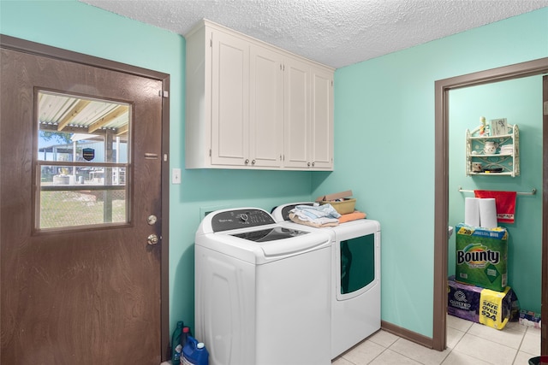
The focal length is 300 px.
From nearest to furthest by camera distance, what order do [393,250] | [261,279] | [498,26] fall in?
[261,279] < [498,26] < [393,250]

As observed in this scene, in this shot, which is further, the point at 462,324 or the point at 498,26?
the point at 462,324

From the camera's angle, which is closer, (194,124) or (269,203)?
(194,124)

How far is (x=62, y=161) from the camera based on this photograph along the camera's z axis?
1.76m

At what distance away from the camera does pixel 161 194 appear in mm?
2135

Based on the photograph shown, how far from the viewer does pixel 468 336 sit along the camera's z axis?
101 inches

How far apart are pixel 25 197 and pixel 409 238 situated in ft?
8.69

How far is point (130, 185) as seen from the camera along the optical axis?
2.01m

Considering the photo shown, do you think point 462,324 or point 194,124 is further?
point 462,324

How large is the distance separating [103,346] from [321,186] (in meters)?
2.24

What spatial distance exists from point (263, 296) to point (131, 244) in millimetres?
981

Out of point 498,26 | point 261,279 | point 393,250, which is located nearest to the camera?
point 261,279

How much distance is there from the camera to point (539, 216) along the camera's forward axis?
2.86 m

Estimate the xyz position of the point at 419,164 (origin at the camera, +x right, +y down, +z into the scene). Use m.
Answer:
(1.17, -0.14, 2.42)

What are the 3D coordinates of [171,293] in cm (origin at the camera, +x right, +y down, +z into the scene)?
(-75, 82, 221)

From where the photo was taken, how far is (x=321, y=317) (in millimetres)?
2000

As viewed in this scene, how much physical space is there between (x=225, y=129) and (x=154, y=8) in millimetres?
852

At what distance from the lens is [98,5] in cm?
184

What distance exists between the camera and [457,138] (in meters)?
3.29

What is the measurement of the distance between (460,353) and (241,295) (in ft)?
5.97

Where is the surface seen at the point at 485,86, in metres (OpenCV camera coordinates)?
(2.17, -0.99, 3.11)

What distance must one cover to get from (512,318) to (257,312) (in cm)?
269

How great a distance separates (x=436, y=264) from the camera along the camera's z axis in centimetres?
234
